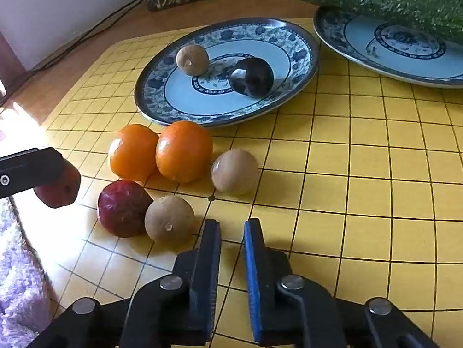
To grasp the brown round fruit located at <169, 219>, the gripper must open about 2.5 cm.
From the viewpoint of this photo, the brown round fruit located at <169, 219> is 12.5 cm away.
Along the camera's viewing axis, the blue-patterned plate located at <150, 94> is 21.9 cm out.
